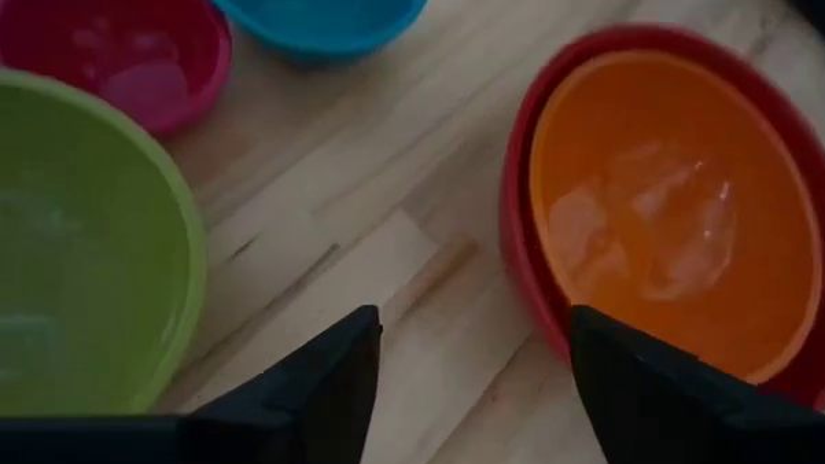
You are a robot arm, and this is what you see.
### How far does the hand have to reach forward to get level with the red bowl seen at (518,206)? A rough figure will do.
Estimated 15 cm.

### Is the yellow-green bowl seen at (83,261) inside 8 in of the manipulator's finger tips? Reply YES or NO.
NO.

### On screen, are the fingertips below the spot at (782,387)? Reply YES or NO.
NO.

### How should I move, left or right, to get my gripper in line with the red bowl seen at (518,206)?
Going by the photo, right.

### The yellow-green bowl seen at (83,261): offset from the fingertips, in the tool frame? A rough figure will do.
Go 22 cm left, 4 cm down and 14 cm forward.

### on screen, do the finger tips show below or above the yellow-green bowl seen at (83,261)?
In the photo, the finger tips are below the yellow-green bowl seen at (83,261).

